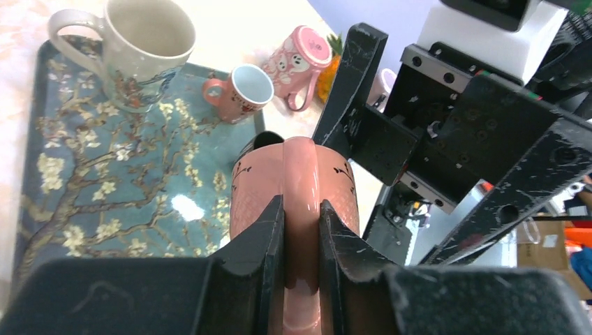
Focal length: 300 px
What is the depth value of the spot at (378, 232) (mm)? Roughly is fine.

~633 mm

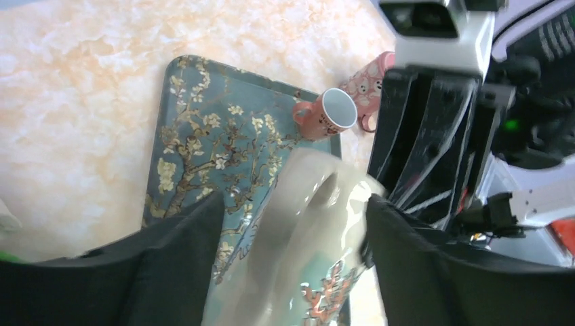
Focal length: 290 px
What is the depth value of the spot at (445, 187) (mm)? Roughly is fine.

~197 mm

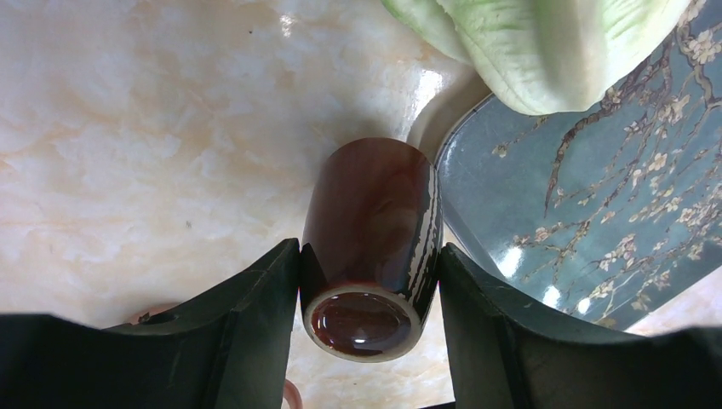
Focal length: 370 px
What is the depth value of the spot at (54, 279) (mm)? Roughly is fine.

~190 mm

